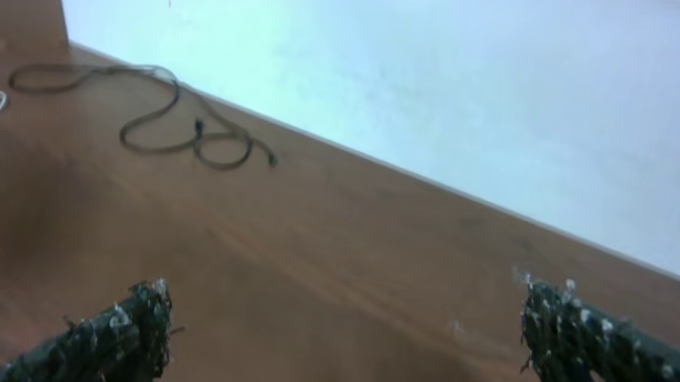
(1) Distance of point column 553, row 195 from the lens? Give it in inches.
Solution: 23.2 in
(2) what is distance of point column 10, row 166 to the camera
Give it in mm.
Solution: 465 mm
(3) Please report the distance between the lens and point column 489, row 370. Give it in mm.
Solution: 358 mm
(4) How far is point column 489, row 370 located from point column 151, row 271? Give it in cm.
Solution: 35.8 cm
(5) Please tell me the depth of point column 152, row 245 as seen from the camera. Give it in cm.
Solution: 40.2 cm
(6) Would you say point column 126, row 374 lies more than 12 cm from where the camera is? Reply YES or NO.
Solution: NO
